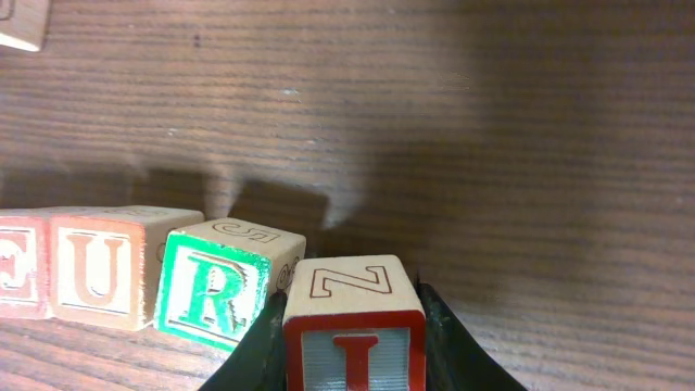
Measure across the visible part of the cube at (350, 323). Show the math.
Real size ≈ 2.9 cm
Opposite edges: (283, 323), (424, 323)
Size in the image = 424 − 283 = 141 px
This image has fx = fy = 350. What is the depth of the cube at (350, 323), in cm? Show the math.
Distance = focal length × real size ÷ size in the image = 350 × 2.9 ÷ 141 = 7.2 cm
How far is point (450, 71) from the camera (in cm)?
10.6
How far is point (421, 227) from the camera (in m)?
0.110
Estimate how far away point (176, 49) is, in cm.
12.1
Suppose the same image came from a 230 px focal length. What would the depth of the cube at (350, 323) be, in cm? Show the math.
Distance = focal length × real size ÷ size in the image = 230 × 2.9 ÷ 141 = 4.7 cm
